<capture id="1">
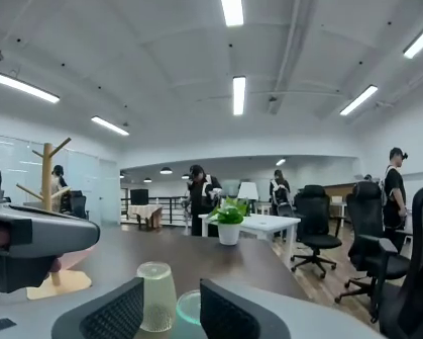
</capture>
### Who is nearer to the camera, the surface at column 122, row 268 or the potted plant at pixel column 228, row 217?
The surface at column 122, row 268

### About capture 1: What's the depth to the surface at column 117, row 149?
~485 cm

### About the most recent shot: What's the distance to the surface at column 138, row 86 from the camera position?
~332 cm

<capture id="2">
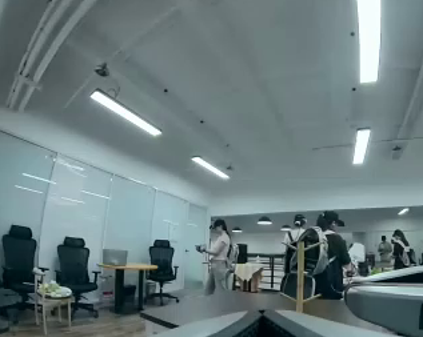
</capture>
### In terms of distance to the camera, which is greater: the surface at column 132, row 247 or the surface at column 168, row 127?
The surface at column 168, row 127

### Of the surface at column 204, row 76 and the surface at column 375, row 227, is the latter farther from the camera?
Yes

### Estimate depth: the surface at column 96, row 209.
~344 cm

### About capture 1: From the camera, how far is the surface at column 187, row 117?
~488 cm

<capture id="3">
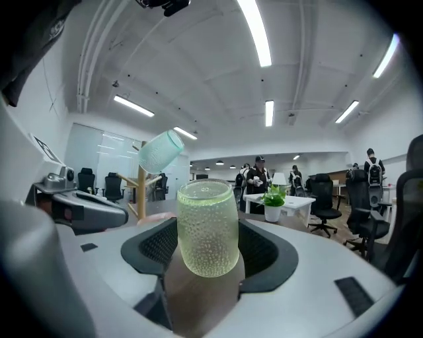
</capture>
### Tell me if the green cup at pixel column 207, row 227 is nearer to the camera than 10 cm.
Yes

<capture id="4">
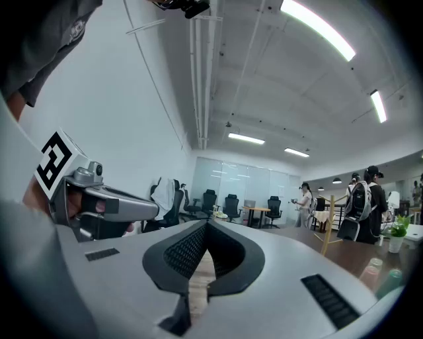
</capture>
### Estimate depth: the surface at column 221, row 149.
~407 cm

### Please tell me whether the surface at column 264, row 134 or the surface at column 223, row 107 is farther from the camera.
The surface at column 264, row 134

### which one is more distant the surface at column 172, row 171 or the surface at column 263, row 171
The surface at column 263, row 171

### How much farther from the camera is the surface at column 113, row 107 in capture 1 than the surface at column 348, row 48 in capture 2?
139 cm

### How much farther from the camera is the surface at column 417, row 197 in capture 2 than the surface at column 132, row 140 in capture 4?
230 cm

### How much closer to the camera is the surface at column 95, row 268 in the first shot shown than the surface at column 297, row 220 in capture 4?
315 cm

